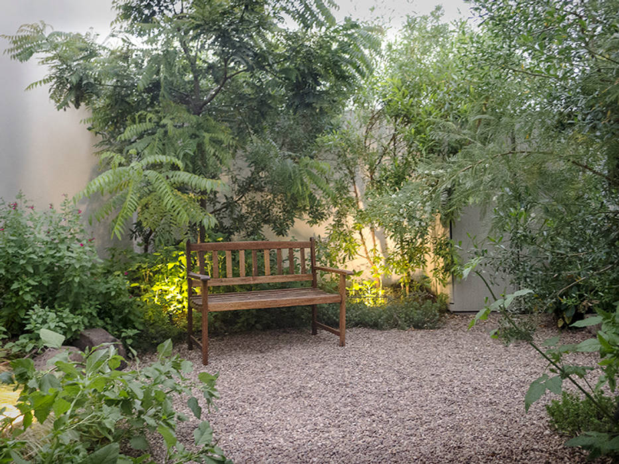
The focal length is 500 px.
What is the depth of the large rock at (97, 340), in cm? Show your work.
Edge pixels: (75, 339), (126, 365)
True size ≈ 36.3 cm
Size in pixels = sqrt((126 - 75)^2 + (365 - 339)^2) = 57 px
Depth = focal length * true size / size in pixels = 500 * 36.3 / 57 = 318.4 cm
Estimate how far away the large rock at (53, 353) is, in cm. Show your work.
Edge pixels: (34, 362), (82, 352)
True size ≈ 27.7 cm
Size in pixels = sqrt((82 - 34)^2 + (362 - 352)^2) = 49 px
Depth = focal length * true size / size in pixels = 500 * 27.7 / 49 = 282.7 cm
